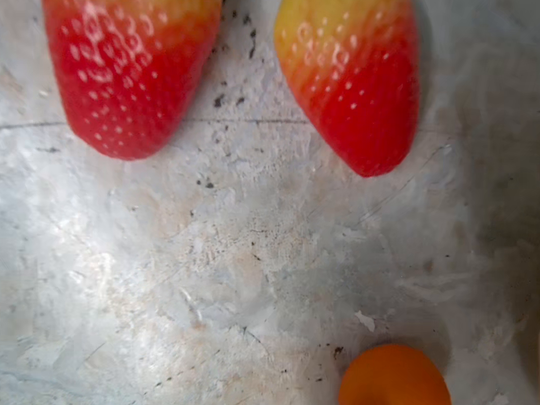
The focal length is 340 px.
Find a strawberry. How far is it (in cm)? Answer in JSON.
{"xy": [345, 35], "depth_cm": 8.5}
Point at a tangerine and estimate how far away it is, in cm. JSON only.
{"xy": [396, 400], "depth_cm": 12.1}
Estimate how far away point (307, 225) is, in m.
0.127
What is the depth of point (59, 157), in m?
0.109
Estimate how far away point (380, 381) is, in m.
0.124
